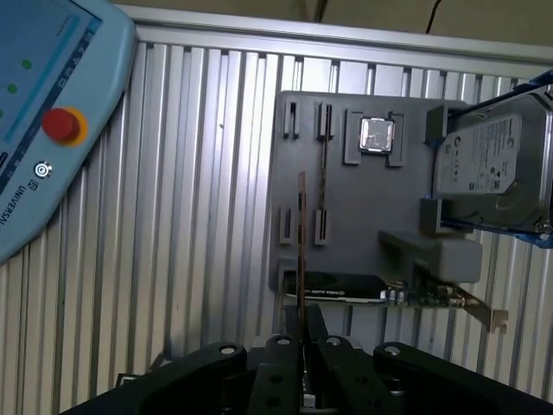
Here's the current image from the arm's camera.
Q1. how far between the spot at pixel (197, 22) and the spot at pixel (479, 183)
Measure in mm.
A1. roughly 316 millimetres

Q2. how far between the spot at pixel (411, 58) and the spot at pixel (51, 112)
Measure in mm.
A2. roughly 363 millimetres

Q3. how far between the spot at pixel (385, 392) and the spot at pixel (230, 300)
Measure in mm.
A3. roughly 304 millimetres

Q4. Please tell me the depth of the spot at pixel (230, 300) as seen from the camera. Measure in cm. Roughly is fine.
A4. I'd estimate 37 centimetres.

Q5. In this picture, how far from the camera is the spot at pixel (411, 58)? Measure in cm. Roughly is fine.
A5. Estimated at 36 centimetres.

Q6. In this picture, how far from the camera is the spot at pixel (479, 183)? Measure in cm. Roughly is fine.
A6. Looks like 29 centimetres.

